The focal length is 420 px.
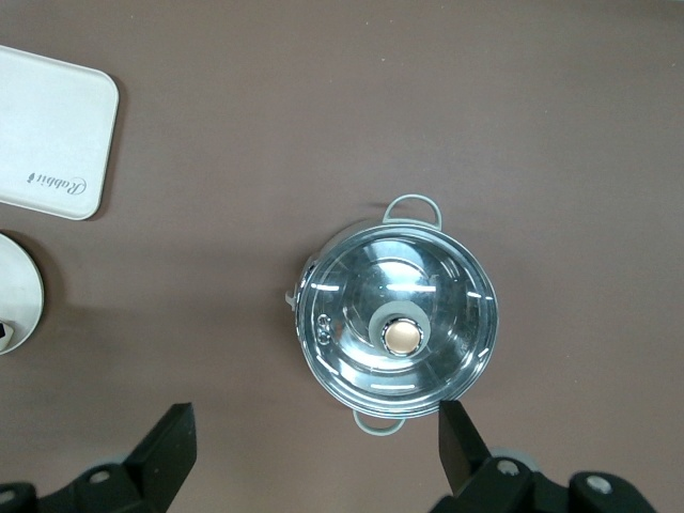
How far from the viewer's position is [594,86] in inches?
23.45

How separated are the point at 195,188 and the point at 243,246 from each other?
112 millimetres

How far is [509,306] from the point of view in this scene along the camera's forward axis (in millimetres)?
634

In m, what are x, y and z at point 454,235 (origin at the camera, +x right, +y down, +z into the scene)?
(0.165, -0.034, 0.622)

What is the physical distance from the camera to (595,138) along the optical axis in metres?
0.604

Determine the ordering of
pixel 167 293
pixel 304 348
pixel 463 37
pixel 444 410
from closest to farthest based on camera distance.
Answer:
pixel 444 410 → pixel 304 348 → pixel 463 37 → pixel 167 293

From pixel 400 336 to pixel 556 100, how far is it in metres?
0.430

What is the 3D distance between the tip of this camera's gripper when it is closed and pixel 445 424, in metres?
0.052

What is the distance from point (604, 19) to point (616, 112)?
5.17 inches

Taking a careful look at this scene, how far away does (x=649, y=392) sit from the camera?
64.6 cm

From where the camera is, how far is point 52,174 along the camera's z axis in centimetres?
61.3

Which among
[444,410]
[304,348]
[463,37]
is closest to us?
[444,410]

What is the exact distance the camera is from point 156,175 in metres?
0.619

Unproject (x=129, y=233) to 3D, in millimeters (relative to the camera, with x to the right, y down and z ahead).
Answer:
(-329, -38, 629)

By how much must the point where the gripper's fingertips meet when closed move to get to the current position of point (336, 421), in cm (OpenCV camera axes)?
(-0.3, 20.1, 49.5)

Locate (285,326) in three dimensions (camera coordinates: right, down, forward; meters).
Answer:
(-0.091, 0.106, 0.642)

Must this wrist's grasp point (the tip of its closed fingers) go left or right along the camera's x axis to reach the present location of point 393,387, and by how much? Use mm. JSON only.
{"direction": "right", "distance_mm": 74}

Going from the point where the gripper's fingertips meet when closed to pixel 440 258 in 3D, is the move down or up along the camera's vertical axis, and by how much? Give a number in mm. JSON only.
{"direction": "up", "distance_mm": 60}

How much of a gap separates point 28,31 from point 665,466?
46.45 inches

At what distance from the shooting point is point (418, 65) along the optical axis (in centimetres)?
59.7

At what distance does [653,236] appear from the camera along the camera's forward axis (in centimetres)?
61.8

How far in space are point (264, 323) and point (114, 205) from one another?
0.289 metres

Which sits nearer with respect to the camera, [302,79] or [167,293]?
[302,79]

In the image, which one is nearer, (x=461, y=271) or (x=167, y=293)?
(x=461, y=271)

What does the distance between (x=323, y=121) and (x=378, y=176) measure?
0.115m

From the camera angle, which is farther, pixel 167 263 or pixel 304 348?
pixel 167 263

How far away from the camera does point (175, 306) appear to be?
2.103 ft
